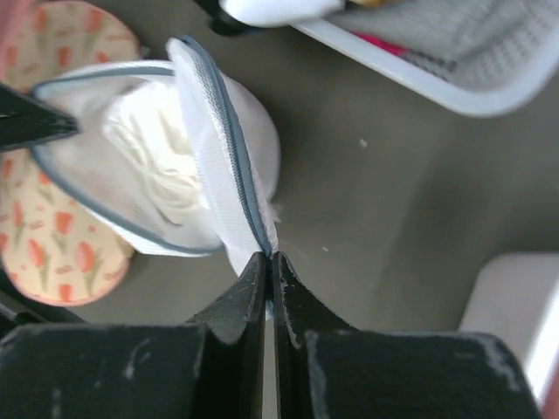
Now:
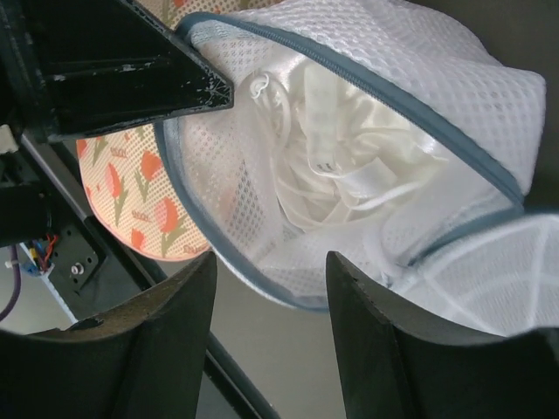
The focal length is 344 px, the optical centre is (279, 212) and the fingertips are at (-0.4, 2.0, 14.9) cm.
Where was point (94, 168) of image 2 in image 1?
[17, 252]
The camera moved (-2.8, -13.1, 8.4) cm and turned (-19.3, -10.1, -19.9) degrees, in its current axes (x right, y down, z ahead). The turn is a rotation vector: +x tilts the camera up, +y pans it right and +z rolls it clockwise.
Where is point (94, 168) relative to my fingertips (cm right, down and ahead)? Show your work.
Match in image 1: (17, 252)
Lens distortion: small
With the camera's turn undone = (17, 252) rotated by (19.3, 10.1, 19.9) degrees = (111, 61)
Parallax in y = 61 - 168 = -107 px
Pixels from centre = 61 - 212 = -151 px
Depth = (focal length * move down - pixels from centre * move ahead) / parallax = (344 * (-13.1) - (-151) * 8.4) / (-107) = (-4506.4 - (-1268.4)) / (-107) = -3238 / (-107) = 30.3 cm
Right of the camera ~ -16.5 cm
Down from the camera ~ -4.0 cm
Offset = (right, down, depth) - fingertips = (-16.5, -4.0, 30.3) - (-0.4, 2.0, 14.9) = (-16.1, -6.0, 15.4) cm
Is that point where the fingertips would close? no
